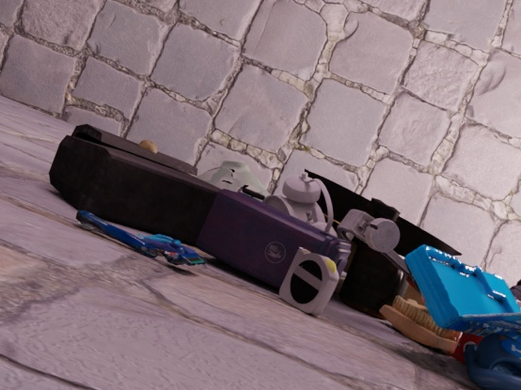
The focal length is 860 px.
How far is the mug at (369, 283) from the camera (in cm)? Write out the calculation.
Edges: (351, 255), (404, 287)
Real span parallel to the image plane ~ 8.3 cm
Span in pixels = sqrt((404 - 351)**2 + (287 - 255)**2) = 62 px
Distance = focal length * real span / span in pixels = 860 * 8.3 / 62 = 115.1 cm
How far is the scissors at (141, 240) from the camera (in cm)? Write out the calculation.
Edges: (76, 218), (205, 258)
Real span parallel to the image plane ~ 14.5 cm
Span in pixels = sqrt((205 - 76)**2 + (258 - 218)**2) = 135 px
Distance = focal length * real span / span in pixels = 860 * 14.5 / 135 = 92.4 cm
